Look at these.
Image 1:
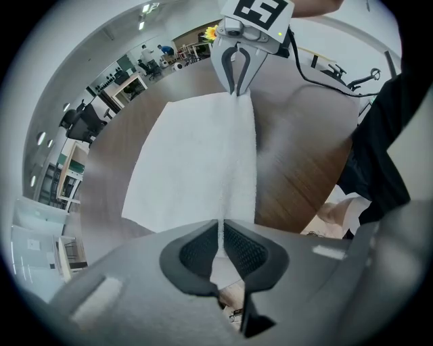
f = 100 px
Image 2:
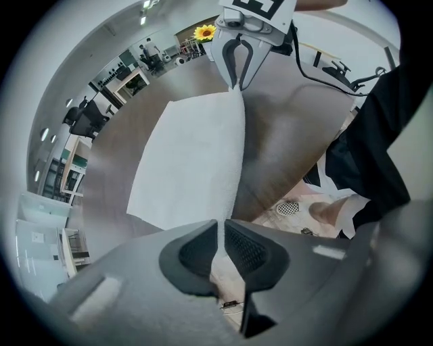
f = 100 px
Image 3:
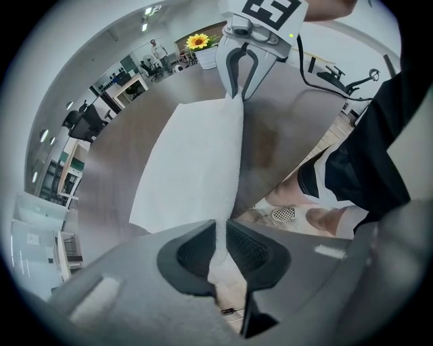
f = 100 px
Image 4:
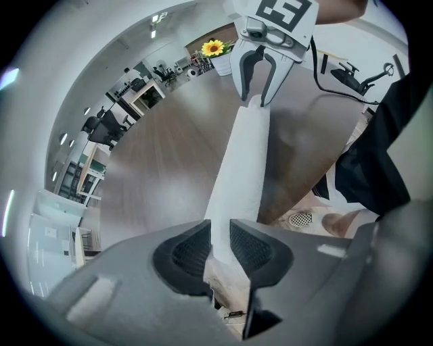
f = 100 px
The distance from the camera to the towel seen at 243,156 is 14.8 centimetres.
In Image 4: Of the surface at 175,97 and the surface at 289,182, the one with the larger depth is the surface at 175,97.
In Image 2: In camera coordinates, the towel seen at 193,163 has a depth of 15.4 centimetres.
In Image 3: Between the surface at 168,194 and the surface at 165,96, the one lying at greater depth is the surface at 165,96.
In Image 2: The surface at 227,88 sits 22.4 centimetres from the camera.
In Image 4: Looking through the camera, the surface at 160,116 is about 40.2 centimetres away.
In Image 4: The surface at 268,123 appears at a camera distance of 16.6 centimetres.
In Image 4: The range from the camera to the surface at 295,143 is 16.1 centimetres.
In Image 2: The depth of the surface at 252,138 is 16.1 centimetres.
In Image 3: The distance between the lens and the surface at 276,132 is 15.9 centimetres.
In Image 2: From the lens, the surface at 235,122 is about 15.7 centimetres away.
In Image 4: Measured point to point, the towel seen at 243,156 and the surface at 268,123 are 8.7 centimetres apart.
